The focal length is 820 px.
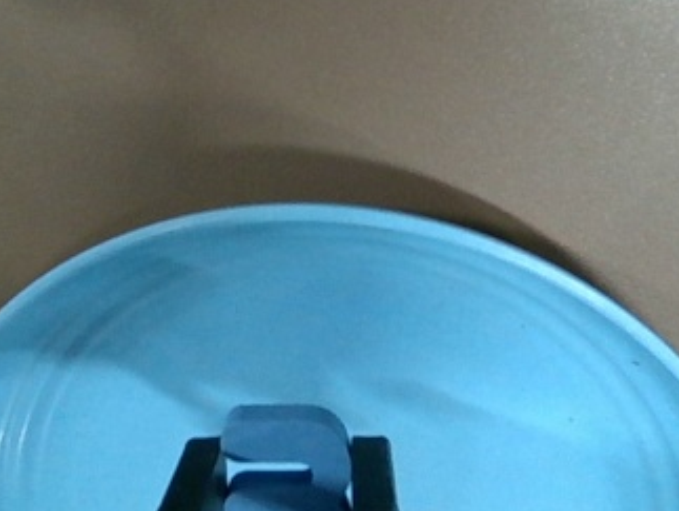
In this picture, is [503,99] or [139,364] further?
[139,364]

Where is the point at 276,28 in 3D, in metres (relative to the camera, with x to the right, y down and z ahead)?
(-0.013, -0.046, 0.161)

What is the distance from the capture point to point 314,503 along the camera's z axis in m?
0.151

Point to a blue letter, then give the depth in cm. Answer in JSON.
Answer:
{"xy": [286, 463], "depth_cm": 15.2}

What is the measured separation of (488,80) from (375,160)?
2.9 centimetres

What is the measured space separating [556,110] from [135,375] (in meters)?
0.112

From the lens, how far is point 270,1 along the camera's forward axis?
15.8 cm

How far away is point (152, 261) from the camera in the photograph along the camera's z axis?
0.565ft

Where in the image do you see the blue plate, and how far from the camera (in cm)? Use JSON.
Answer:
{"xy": [85, 316], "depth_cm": 18.3}

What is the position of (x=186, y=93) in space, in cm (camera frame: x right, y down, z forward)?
(-3.2, -3.4, 16.9)

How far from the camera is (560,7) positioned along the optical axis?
0.152 metres

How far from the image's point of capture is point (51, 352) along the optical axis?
0.187m

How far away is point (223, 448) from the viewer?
0.150 m

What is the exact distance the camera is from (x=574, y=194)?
167 mm

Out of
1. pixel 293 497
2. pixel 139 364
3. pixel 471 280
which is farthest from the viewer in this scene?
pixel 139 364

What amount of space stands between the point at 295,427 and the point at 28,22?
0.100 metres

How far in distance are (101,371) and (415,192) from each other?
85 mm

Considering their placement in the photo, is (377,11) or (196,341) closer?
(377,11)

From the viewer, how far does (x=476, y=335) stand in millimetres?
178
